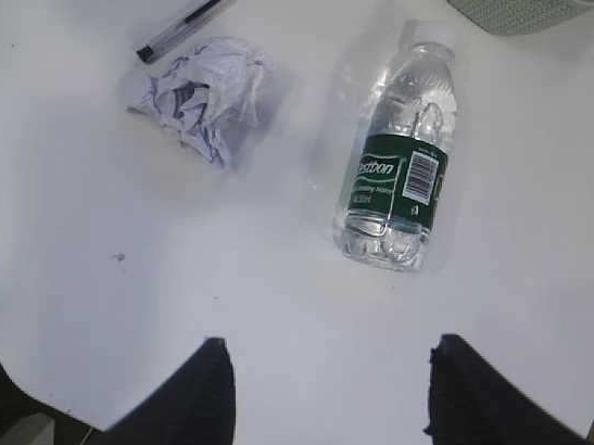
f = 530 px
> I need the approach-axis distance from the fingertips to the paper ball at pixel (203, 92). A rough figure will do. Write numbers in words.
twenty-three centimetres
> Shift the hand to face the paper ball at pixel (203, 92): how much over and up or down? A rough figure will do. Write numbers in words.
left seven centimetres; up two centimetres
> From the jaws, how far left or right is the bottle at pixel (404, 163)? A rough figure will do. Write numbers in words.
right five centimetres
